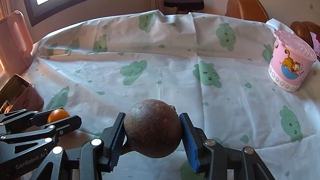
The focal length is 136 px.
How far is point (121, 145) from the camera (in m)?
0.088
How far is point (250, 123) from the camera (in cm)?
13.1
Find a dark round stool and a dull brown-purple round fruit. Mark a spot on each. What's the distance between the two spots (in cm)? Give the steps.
Dark round stool: pixel (183, 2), depth ≈ 157.4 cm
Dull brown-purple round fruit: pixel (152, 127), depth ≈ 8.6 cm
Offset in the image plane ≈ 116.7 cm
Depth offset = 157.4 - 8.6 = 148.8 cm
Total distance = √(offset in the image plane² + depth offset²) = √(116.7² + 148.8²) = 189.1 cm
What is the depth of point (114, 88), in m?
0.206
